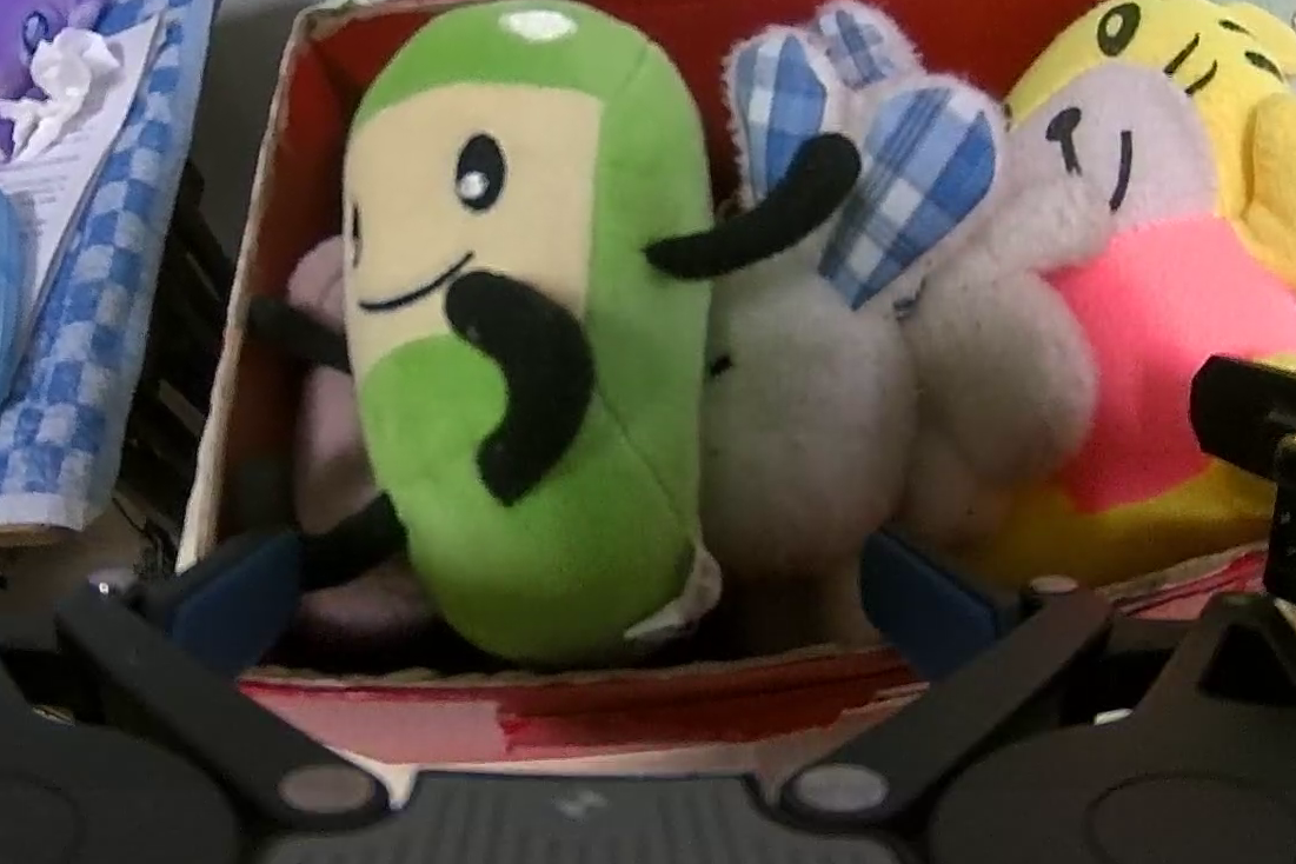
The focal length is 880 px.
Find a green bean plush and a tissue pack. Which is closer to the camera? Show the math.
Green bean plush: at (526, 304), depth ≈ 12.3 cm
Tissue pack: at (20, 33), depth ≈ 43.1 cm
Depths: 12.3 < 43.1
Closer: green bean plush
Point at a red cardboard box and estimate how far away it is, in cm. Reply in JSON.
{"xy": [679, 698], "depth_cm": 14.0}
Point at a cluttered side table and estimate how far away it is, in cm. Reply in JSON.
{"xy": [8, 457], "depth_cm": 33.1}
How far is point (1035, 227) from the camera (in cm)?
18.6
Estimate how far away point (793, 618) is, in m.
0.172
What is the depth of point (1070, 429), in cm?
17.4
